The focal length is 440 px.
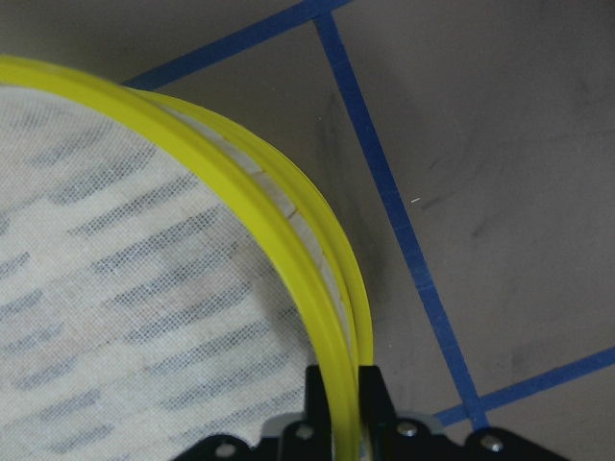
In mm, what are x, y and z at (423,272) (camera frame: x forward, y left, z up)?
(245, -61, -25)

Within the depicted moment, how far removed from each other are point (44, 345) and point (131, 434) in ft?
0.149

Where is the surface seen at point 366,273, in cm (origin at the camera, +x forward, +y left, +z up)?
(24.6, -3.0, -2.5)

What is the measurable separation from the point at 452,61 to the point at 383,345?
0.158m

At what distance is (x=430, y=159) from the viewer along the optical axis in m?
0.238

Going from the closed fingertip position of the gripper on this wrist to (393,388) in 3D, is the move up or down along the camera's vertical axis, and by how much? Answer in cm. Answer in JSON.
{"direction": "down", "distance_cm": 3.2}

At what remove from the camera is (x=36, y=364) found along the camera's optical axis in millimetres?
161

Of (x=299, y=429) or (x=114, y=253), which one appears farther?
(x=114, y=253)

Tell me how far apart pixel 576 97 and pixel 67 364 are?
10.46 inches

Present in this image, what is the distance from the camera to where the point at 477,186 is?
23.9cm

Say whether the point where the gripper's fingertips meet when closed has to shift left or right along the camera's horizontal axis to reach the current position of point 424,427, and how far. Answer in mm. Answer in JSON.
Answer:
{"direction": "right", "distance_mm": 17}

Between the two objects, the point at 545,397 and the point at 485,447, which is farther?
the point at 545,397

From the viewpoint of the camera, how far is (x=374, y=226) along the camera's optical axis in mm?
243

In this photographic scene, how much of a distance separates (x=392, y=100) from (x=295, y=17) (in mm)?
66

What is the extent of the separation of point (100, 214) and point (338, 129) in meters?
0.131

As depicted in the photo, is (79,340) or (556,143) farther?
(556,143)

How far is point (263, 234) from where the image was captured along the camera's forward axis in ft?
0.366

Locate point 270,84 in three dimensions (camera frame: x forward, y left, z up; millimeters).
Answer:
(235, 23, 75)

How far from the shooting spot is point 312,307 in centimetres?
11.4

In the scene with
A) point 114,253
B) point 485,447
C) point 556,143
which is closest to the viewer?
point 485,447

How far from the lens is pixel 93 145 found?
145 millimetres

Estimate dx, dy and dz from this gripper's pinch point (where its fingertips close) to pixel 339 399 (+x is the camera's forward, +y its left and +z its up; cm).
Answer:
(-3.7, 0.4, 1.3)

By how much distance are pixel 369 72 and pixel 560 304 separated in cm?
16.5

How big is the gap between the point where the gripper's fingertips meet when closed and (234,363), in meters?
0.040

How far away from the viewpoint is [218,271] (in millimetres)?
150

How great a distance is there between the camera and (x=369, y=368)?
155mm

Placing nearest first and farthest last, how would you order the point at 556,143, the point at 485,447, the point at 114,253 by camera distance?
the point at 485,447, the point at 114,253, the point at 556,143
